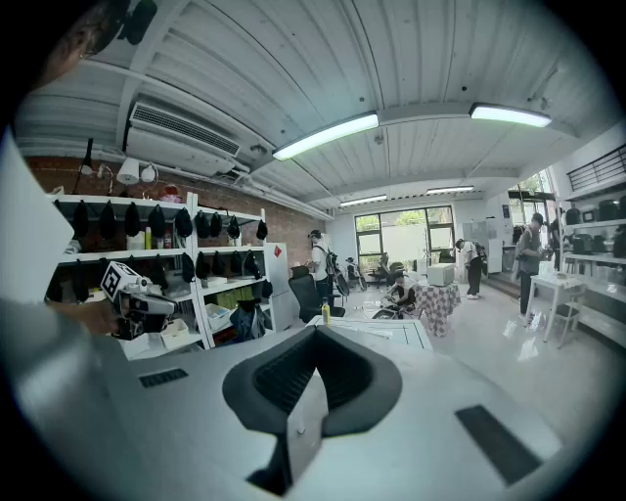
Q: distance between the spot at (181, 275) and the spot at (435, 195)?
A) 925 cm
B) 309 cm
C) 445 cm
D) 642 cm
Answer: D
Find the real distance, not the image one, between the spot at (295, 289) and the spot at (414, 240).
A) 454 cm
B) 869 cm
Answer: A
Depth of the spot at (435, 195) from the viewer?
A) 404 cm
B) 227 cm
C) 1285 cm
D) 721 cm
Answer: A
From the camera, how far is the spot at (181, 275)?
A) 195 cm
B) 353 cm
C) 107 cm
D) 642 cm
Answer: C
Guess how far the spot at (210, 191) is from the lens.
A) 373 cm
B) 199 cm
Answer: B
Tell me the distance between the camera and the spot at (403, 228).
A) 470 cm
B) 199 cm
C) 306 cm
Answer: A
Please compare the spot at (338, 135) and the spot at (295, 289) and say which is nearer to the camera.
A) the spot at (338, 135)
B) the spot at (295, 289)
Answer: A
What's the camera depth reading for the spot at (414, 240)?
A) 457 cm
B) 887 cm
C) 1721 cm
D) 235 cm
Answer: A
